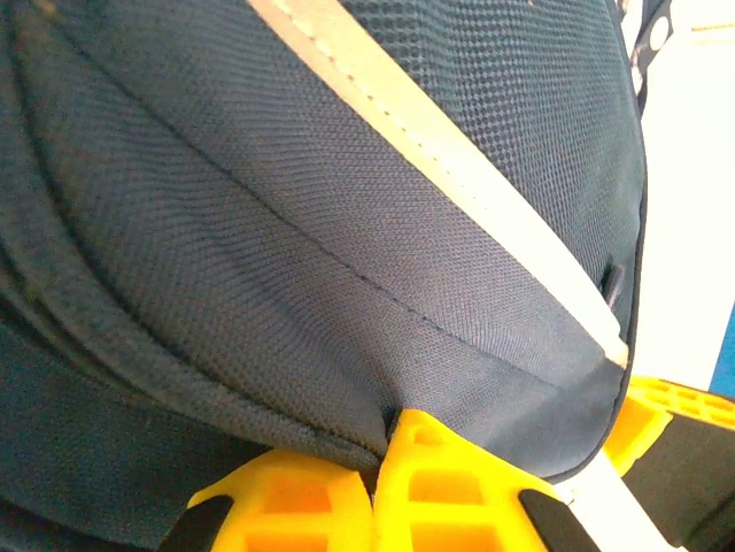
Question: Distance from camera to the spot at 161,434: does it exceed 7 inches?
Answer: no

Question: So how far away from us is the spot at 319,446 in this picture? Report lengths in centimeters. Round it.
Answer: 8

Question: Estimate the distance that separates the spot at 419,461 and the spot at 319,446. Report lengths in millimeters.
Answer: 17

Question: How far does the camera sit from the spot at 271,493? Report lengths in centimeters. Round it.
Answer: 6

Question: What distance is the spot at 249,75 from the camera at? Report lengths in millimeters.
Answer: 62

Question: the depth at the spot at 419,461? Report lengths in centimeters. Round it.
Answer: 7

